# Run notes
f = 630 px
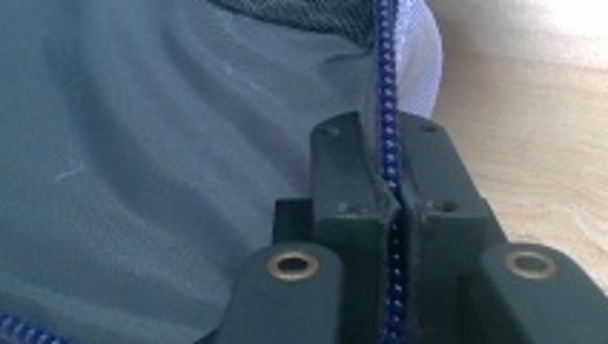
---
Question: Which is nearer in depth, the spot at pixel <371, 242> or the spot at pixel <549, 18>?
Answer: The spot at pixel <371, 242>.

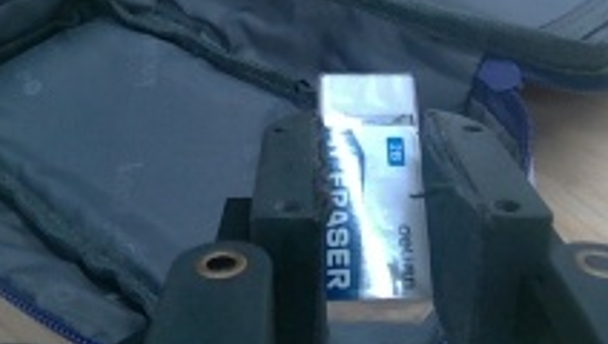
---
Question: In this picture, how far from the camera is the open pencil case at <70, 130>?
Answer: Approximately 9.1 inches.

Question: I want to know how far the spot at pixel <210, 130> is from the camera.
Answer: Approximately 9.0 inches.

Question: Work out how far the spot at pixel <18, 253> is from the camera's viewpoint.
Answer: Approximately 7.0 inches.

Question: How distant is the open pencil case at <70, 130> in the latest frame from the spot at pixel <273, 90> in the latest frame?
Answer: Approximately 3.0 inches.

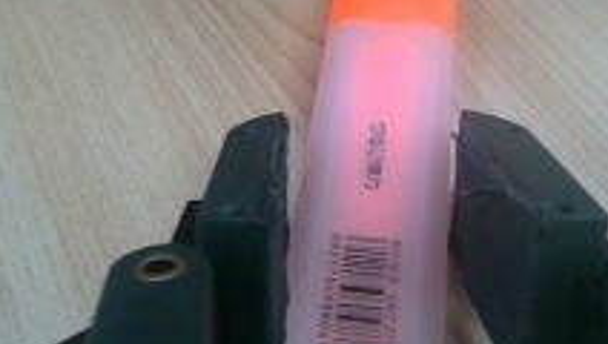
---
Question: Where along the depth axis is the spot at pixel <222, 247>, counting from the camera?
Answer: Approximately 2.7 inches.

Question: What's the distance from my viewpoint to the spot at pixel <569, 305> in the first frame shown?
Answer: Approximately 2.6 inches.

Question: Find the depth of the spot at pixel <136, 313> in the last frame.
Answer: Approximately 2.4 inches.

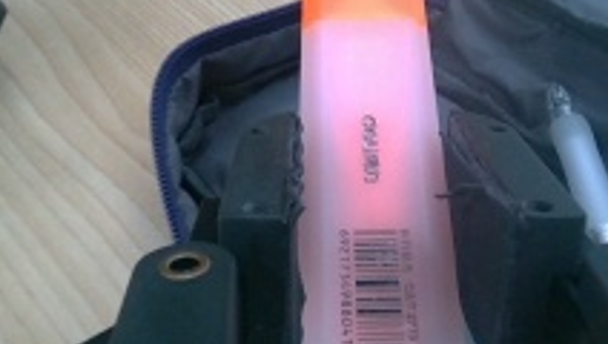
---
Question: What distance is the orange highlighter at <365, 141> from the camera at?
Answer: Approximately 3.9 inches.

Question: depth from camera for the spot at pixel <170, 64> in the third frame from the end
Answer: Approximately 9.9 inches.

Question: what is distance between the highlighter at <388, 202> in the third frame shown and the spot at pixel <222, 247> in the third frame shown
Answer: Approximately 1.4 inches.

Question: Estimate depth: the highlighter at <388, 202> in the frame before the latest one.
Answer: Approximately 3.9 inches.

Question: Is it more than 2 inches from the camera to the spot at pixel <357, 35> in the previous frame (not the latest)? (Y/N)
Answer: Y.

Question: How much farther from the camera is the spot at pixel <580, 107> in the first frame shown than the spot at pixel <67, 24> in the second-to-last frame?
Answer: 1.6 inches.

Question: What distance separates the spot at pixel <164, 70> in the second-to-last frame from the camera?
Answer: Approximately 5.2 inches.

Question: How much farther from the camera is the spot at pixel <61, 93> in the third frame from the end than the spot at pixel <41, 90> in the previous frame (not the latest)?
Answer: 4.4 inches.

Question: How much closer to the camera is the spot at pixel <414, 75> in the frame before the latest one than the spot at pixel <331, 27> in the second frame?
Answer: 4.7 inches.

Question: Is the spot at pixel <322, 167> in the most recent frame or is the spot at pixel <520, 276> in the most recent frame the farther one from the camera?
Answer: The spot at pixel <322, 167> in the most recent frame.

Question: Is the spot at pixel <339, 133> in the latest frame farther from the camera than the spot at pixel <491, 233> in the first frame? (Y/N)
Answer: Y.

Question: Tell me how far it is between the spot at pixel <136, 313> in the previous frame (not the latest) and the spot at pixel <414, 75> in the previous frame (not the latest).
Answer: Approximately 2.6 inches.

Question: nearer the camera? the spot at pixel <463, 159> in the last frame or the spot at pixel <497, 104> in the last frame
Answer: The spot at pixel <463, 159> in the last frame.

